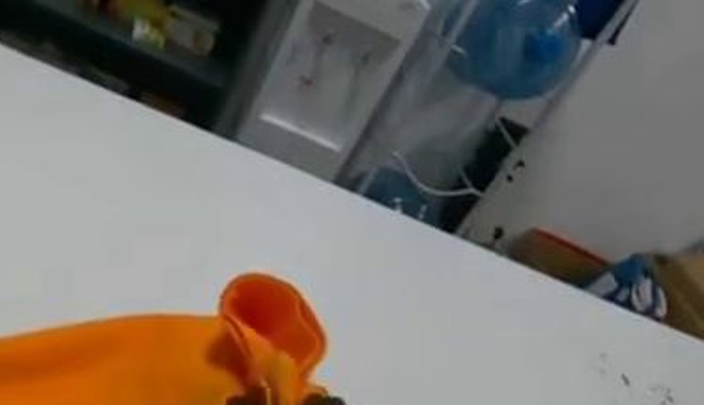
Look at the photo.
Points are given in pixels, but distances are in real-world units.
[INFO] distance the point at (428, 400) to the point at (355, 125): 1.28 metres
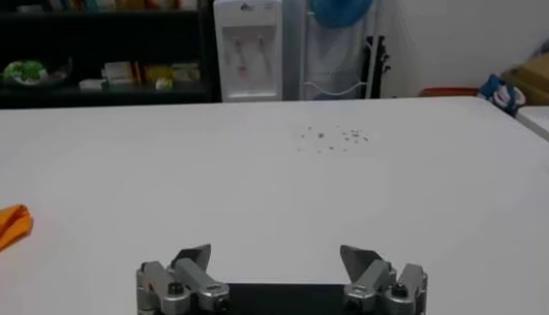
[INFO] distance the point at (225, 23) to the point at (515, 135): 1.24 metres
